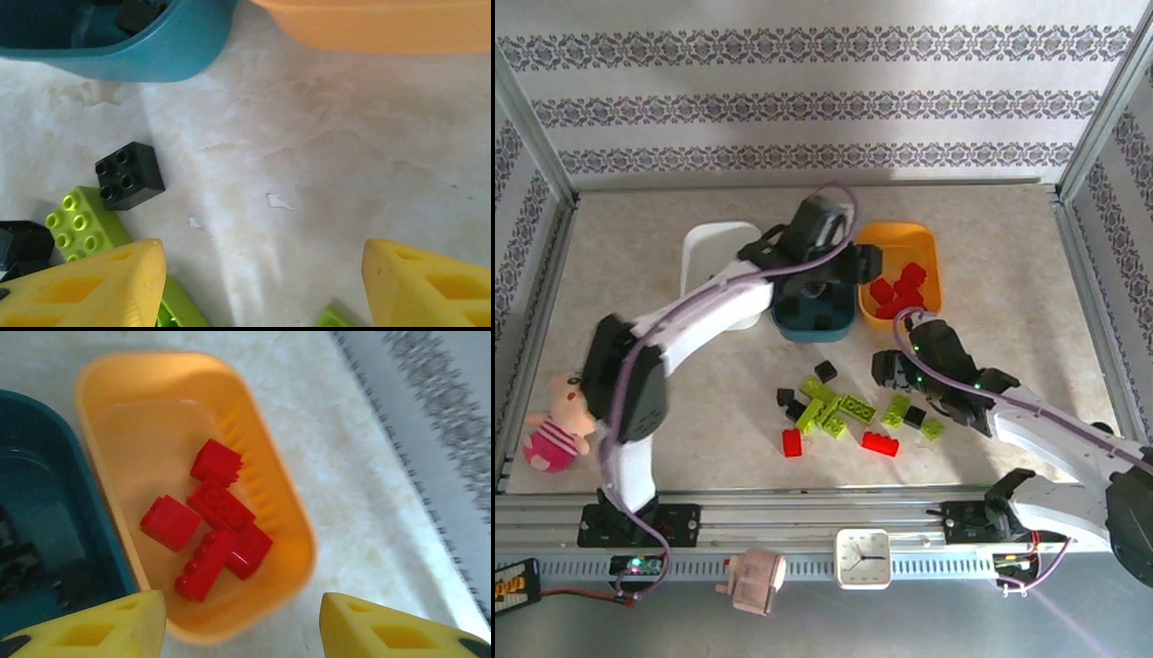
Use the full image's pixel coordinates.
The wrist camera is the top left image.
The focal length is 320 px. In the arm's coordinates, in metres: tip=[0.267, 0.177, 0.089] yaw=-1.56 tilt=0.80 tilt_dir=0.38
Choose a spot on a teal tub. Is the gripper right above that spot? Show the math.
Teal tub: at (163, 39)
Going straight down, the gripper lands at: (317, 242)
Offset right in the picture ≈ -0.058 m
Offset up in the picture ≈ 0.097 m
Picture right, in the arm's axes = (cos(yaw), sin(yaw)) = (cos(-1.56), sin(-1.56)) = (0.011, -1.000)
Picture up, in the arm's axes = (-sin(yaw), cos(yaw)) = (1.000, 0.011)
Move = offset right · picture right + offset up · picture up = -0.058 · (0.011, -1.000) + 0.097 · (1.000, 0.011) = (0.096, 0.059) m
Goal = tip + move = (0.267, 0.177) + (0.096, 0.059) = (0.363, 0.236) m
Length of the move = √(0.096² + 0.059²) = 0.113 m
Lined up (within 0.02 m)? 0.113 ≥ 0.02, so no
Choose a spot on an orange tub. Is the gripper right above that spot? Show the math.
Orange tub: at (392, 16)
Going straight down, the gripper lands at: (317, 242)
Offset right in the picture ≈ 0.045 m
Offset up in the picture ≈ 0.085 m
Picture right, in the arm's axes = (cos(yaw), sin(yaw)) = (cos(-1.56), sin(-1.56)) = (0.011, -1.000)
Picture up, in the arm's axes = (-sin(yaw), cos(yaw)) = (1.000, 0.011)
Move = offset right · picture right + offset up · picture up = 0.045 · (0.011, -1.000) + 0.085 · (1.000, 0.011) = (0.085, -0.044) m
Goal = tip + move = (0.267, 0.177) + (0.085, -0.044) = (0.352, 0.133) m
Length of the move = √(0.085² + (-0.044)²) = 0.096 m
Lined up (within 0.02 m)? 0.096 ≥ 0.02, so no
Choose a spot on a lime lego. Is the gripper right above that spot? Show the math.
Lime lego: at (81, 221)
Going straight down, the gripper lands at: (317, 242)
Offset right in the picture ≈ -0.139 m
Offset up in the picture ≈ 0.013 m
Picture right, in the arm's axes = (cos(yaw), sin(yaw)) = (cos(-1.56), sin(-1.56)) = (0.011, -1.000)
Picture up, in the arm's axes = (-sin(yaw), cos(yaw)) = (1.000, 0.011)
Move = offset right · picture right + offset up · picture up = -0.139 · (0.011, -1.000) + 0.013 · (1.000, 0.011) = (0.011, 0.139) m
Goal = tip + move = (0.267, 0.177) + (0.011, 0.139) = (0.278, 0.316) m
Length of the move = √(0.011² + 0.139²) = 0.139 m
Lined up (within 0.02 m)? 0.139 ≥ 0.02, so no
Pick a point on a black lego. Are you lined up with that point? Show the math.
Black lego: at (129, 174)
Going straight down, the gripper lands at: (317, 242)
Offset right in the picture ≈ -0.103 m
Offset up in the picture ≈ 0.038 m
Picture right, in the arm's axes = (cos(yaw), sin(yaw)) = (cos(-1.56), sin(-1.56)) = (0.011, -1.000)
Picture up, in the arm's axes = (-sin(yaw), cos(yaw)) = (1.000, 0.011)
Move = offset right · picture right + offset up · picture up = -0.103 · (0.011, -1.000) + 0.038 · (1.000, 0.011) = (0.037, 0.103) m
Goal = tip + move = (0.267, 0.177) + (0.037, 0.103) = (0.304, 0.280) m
Length of the move = √(0.037² + 0.103²) = 0.109 m
Lined up (within 0.02 m)? 0.109 ≥ 0.02, so no
